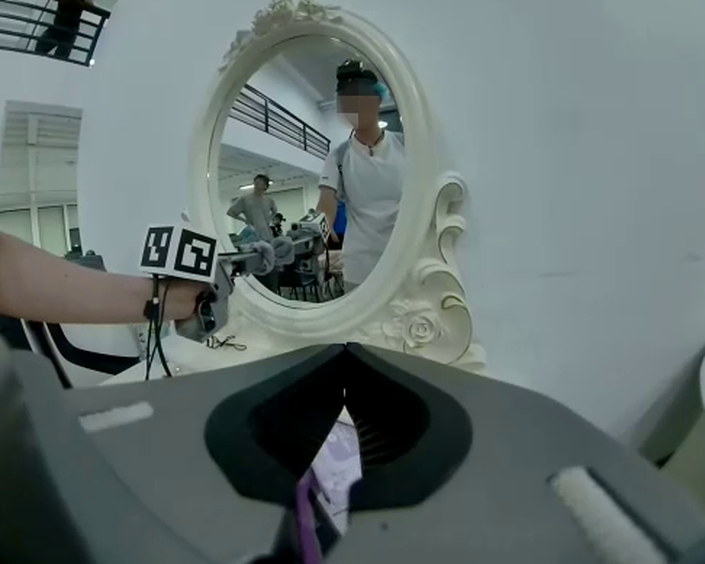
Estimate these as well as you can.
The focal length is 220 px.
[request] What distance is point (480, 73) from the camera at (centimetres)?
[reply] Approximately 21 cm
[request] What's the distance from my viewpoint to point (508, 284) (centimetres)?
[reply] Approximately 31 cm
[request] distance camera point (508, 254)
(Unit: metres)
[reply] Approximately 0.29 m
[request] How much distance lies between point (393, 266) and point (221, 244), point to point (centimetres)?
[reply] Approximately 40 cm
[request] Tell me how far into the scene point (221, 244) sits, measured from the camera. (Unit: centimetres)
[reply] Approximately 47 cm
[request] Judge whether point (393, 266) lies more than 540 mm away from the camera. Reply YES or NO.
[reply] NO
